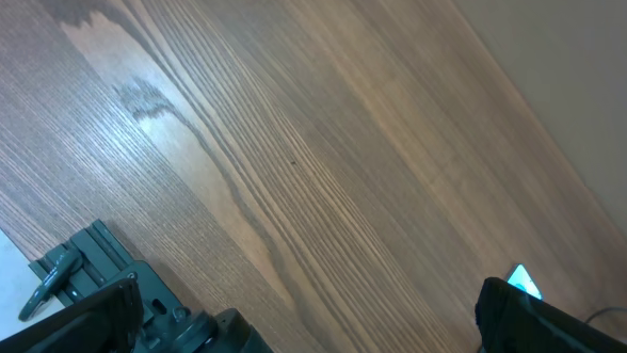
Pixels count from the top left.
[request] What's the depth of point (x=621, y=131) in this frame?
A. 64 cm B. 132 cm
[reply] A
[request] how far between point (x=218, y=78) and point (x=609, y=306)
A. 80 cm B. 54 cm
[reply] A
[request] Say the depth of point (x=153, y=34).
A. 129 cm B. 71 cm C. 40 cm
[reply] C
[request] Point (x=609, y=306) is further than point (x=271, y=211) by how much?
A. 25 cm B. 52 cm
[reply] A
